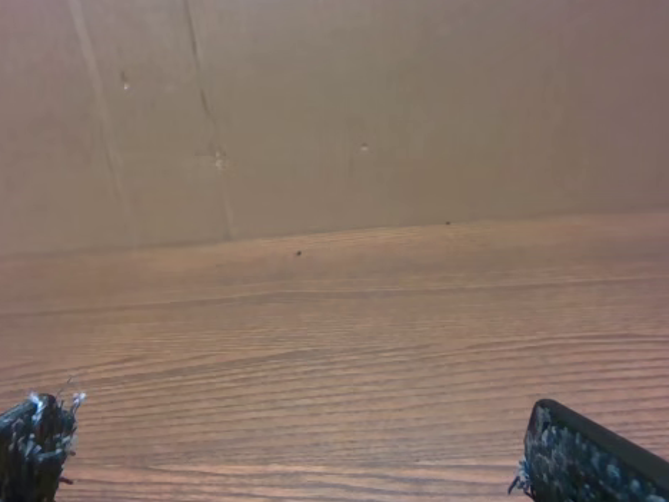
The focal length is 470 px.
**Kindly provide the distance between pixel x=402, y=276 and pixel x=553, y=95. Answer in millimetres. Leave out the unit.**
287

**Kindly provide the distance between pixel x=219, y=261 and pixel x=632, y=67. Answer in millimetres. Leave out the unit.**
540

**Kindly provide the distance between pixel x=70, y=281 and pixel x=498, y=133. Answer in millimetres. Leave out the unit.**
575

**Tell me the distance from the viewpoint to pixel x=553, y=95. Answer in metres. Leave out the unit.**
0.566

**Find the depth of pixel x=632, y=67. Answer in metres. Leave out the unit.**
0.552

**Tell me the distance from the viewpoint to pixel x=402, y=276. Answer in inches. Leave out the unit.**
20.3

